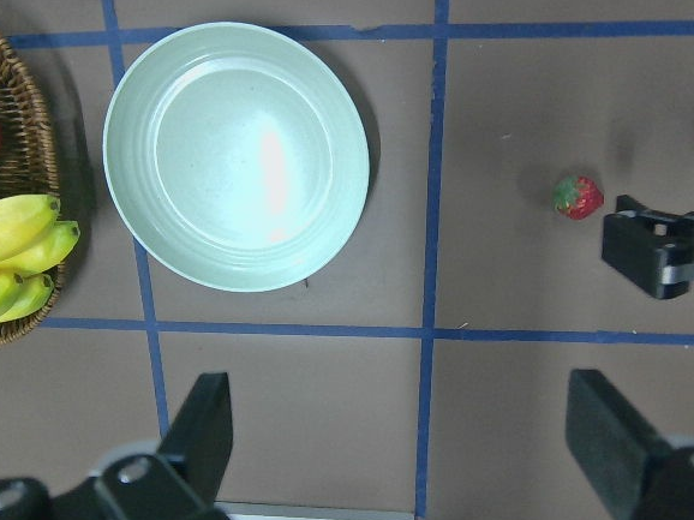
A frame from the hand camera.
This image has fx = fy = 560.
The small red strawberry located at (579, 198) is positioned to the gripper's right.
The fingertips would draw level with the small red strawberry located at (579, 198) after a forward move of 250mm.
